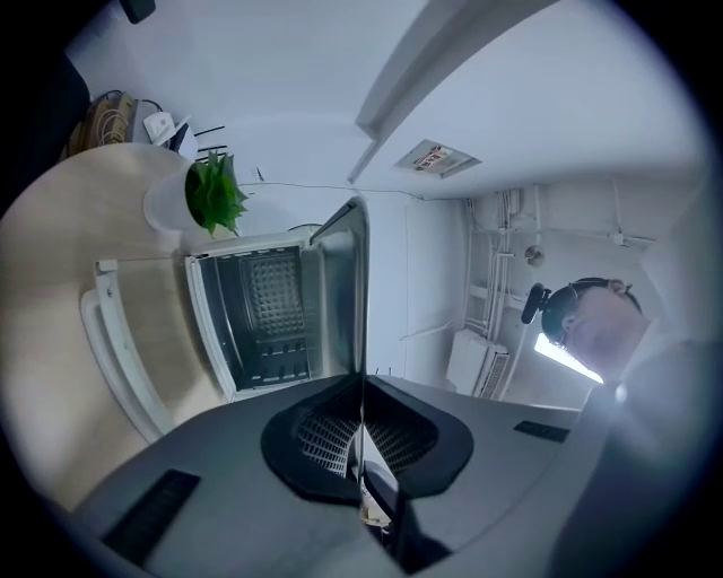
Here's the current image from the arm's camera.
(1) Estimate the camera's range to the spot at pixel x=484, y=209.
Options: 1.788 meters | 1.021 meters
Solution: 1.788 meters
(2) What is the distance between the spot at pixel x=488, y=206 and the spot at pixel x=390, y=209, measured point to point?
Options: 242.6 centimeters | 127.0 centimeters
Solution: 127.0 centimeters
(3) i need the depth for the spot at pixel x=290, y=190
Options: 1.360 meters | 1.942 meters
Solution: 1.360 meters
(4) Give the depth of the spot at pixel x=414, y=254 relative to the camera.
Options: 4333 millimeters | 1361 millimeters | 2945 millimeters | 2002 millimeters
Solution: 2002 millimeters
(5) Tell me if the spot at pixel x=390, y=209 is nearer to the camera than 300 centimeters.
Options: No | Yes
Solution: Yes
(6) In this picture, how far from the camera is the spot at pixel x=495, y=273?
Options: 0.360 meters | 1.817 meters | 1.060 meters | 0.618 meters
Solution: 1.817 meters
